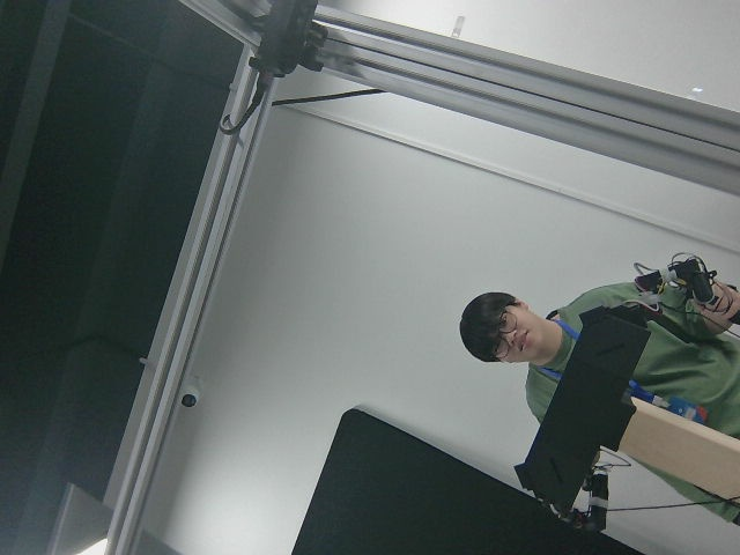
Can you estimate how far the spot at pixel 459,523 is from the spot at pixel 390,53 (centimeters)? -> 124.6 centimeters
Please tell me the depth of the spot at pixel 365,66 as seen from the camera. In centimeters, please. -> 80.0 centimeters
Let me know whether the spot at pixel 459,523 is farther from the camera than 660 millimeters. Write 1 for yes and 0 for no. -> 1
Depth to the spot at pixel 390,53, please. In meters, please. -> 0.761 meters
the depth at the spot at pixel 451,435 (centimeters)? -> 157.0 centimeters
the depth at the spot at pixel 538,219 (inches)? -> 59.0 inches
